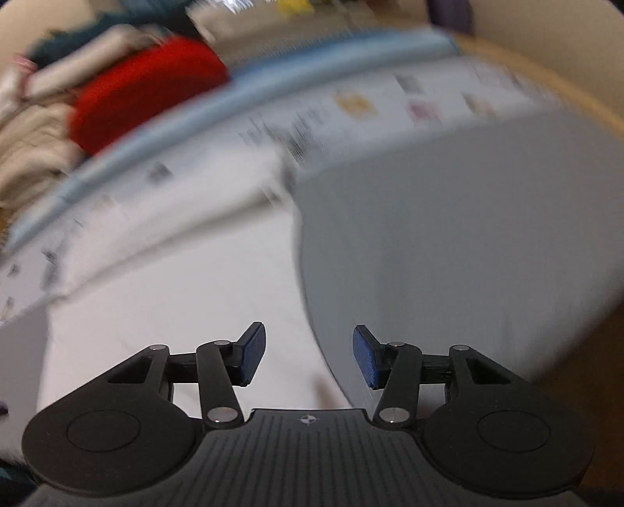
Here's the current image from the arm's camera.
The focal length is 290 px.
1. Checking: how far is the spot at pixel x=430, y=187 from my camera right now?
About 345 mm
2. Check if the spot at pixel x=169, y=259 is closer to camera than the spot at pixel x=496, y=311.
No
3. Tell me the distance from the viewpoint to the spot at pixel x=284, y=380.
About 243 mm
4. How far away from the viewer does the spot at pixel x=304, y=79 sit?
About 691 mm
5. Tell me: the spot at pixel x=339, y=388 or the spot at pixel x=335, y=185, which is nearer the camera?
The spot at pixel x=339, y=388
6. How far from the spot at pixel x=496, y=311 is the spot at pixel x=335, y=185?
About 259 mm
